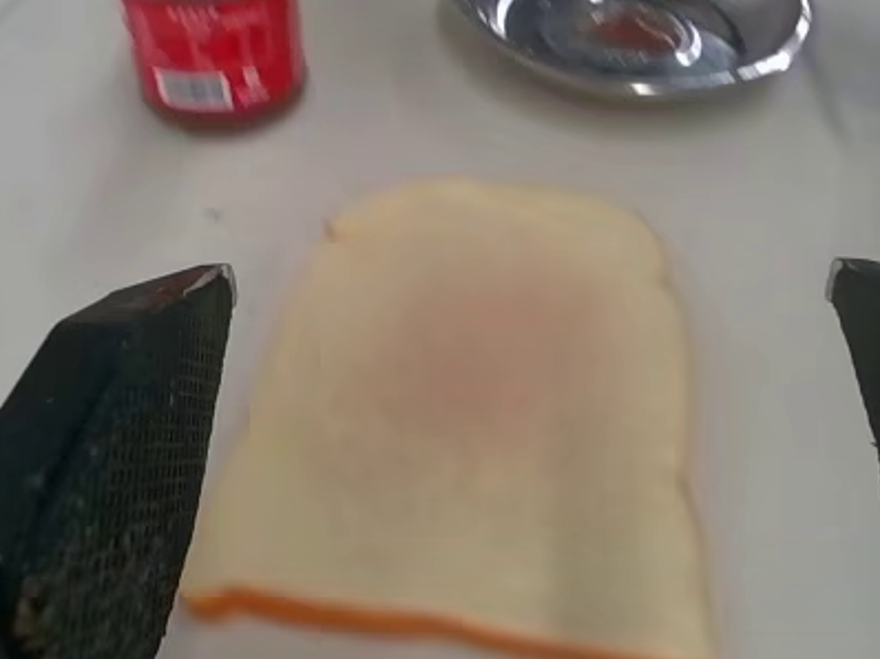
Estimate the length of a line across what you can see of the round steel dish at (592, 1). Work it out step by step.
Real span ~ 13.4 cm
Endpoints: (454, 1), (808, 1)
Span in pixels = 808 - 454 = 354 px
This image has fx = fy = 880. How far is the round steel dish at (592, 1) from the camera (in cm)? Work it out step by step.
Distance from the camera = focal length * real span / span in pixels = 880 * 13.4 / 354 = 33.3 cm
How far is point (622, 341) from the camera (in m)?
0.22
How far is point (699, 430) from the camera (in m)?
0.22
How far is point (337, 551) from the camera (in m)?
0.19
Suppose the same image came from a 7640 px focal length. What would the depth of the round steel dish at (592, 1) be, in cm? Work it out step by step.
Distance from the camera = focal length * real span / span in pixels = 7640 * 13.4 / 354 = 289.2 cm
